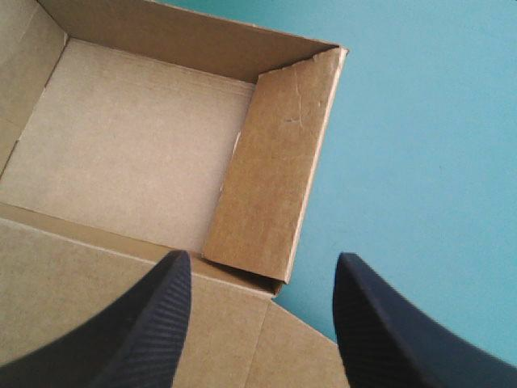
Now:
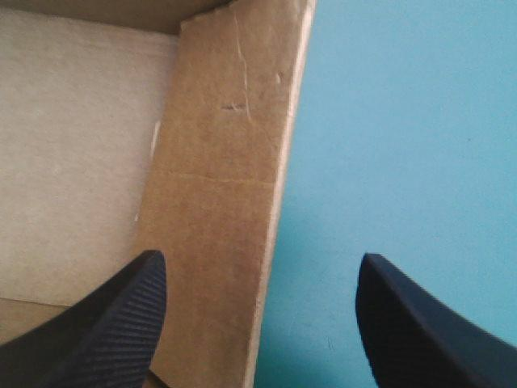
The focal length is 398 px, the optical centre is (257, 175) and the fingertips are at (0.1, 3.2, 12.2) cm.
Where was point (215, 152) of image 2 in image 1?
[278, 144]
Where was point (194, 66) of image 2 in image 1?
[266, 99]
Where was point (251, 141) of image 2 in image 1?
[301, 136]
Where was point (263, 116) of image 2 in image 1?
[309, 123]
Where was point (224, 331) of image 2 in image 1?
[280, 231]
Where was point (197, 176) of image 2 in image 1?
[265, 158]
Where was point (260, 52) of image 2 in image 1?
[309, 90]
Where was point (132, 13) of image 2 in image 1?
[229, 66]
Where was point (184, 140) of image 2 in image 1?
[257, 140]
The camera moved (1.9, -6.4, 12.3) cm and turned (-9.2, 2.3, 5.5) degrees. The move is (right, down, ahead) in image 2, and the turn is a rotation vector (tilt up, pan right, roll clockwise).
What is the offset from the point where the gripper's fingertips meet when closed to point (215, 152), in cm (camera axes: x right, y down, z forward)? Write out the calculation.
Match in image 1: (278, 144)
Lens distortion: small
Without the rotation = (278, 144) rotated by (9.2, -2.3, -5.5) degrees = (256, 77)
Shift in y = 77 − 152 = -75 px
Pixels from centre = 77 − 175 = -98 px
Depth = (focal length × move down − pixels from centre × move ahead) ÷ shift = (398 × (-6.4) − (-98) × 12.3) ÷ (-75) = (-2547.2 − (-1205.4)) ÷ (-75) = -1341.8 ÷ (-75) = 17.9 cm
Right of the camera = (x − centre x) × depth ÷ focal length = (215 − 257) × 17.9 ÷ 398 = -1.9 cm
Down from the camera = (y − centre y) × depth ÷ focal length = (152 − 175) × 17.9 ÷ 398 = -1.0 cm
Offset = (right, down, depth) − fingertips = (-1.9, -1.0, 17.9) − (0.1, 3.2, 12.2) = (-2.0, -4.2, 5.7) cm
Would the fingertips close on that exact spot? no
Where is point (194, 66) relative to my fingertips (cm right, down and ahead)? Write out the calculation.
Match in image 1: (266, 99)
Lens distortion: small
Without the rotation = (266, 99) rotated by (9.2, -2.3, -5.5) degrees = (239, 30)
Shift in x = 239 − 194 = 45 px
Pixels from centre = 239 − 257 = -18 px
Depth = (focal length × move right − pixels from centre × move ahead) ÷ shift = (398 × 1.9 − (-18) × 12.3) ÷ 45 = (756.2 − (-221.4)) ÷ 45 = 977.6 ÷ 45 = 21.7 cm
Right of the camera = (x − centre x) × depth ÷ focal length = (194 − 257) × 21.7 ÷ 398 = -3.4 cm
Down from the camera = (y − centre y) × depth ÷ focal length = (66 − 175) × 21.7 ÷ 398 = -5.9 cm
Offset = (right, down, depth) − fingertips = (-3.4, -5.9, 21.7) − (0.1, 3.2, 12.2) = (-3.5, -9.1, 9.5) cm
Would the fingertips close on that exact spot? no
